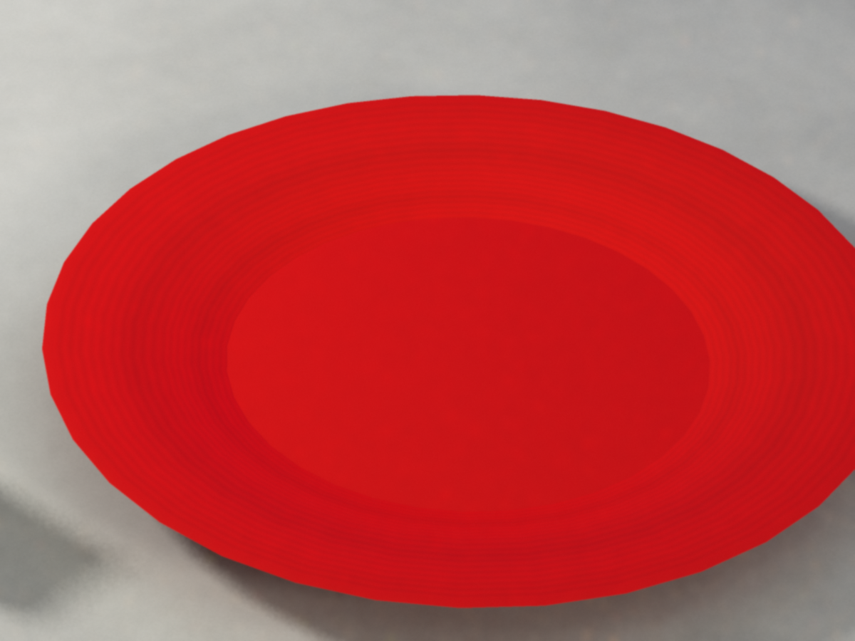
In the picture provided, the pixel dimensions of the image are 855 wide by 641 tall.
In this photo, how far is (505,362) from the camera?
28.97 inches

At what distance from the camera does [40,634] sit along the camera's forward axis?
648 mm

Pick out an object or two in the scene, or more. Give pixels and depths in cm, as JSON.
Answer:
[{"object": "plate", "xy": [462, 351], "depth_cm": 74.0}]

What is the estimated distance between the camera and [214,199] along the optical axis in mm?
785

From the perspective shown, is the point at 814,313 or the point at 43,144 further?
the point at 43,144

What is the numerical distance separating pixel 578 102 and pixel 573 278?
10.7 cm

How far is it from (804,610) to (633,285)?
142mm

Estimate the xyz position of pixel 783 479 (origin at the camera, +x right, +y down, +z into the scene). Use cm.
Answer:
(9.5, 4.2, 67.9)

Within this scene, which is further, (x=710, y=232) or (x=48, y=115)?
(x=48, y=115)

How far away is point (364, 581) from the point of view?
0.642 meters

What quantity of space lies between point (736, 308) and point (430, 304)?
9.0 cm

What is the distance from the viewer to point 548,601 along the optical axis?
636 millimetres

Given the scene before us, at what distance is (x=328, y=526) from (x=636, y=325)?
132 millimetres

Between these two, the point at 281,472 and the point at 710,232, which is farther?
the point at 710,232

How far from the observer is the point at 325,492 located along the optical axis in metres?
0.685

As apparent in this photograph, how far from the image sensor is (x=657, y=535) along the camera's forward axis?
66.3 centimetres

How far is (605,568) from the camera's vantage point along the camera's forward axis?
64.9cm

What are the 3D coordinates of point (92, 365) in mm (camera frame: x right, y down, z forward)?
(-94, 12, 714)
